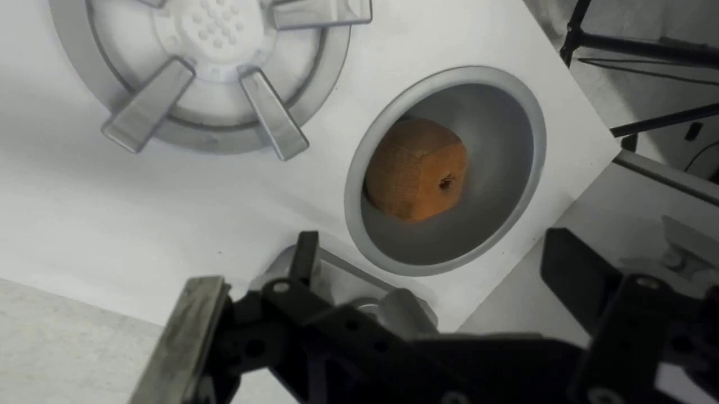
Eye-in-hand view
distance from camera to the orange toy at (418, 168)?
301 millimetres
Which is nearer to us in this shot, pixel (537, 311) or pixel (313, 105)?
Pixel (313, 105)
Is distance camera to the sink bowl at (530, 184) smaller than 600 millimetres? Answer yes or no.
Yes
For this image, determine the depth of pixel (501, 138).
335 millimetres
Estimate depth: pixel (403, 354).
82 millimetres
